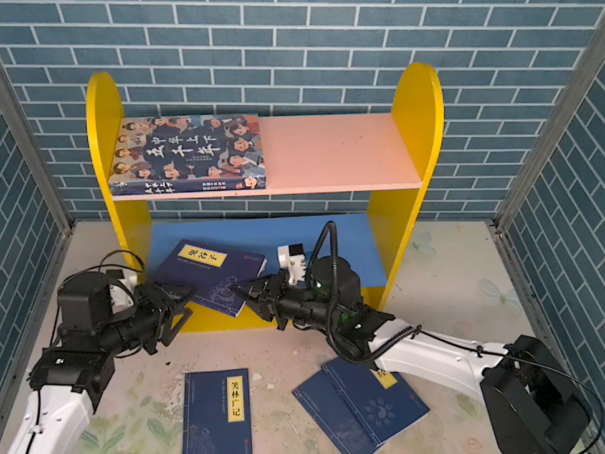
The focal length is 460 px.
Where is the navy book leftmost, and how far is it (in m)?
(217, 431), 0.868 m
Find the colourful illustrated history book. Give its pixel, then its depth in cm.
(154, 155), 73.1 cm
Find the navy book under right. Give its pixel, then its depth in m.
(320, 394), 0.921 m
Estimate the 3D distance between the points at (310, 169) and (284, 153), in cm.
6.9
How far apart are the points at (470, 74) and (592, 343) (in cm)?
60.9
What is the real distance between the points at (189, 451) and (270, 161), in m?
0.546
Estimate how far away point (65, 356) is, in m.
0.572
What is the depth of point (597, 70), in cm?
93.1
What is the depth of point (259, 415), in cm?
90.3
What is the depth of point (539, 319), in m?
1.108
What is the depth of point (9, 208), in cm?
103.8
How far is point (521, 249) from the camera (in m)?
1.211
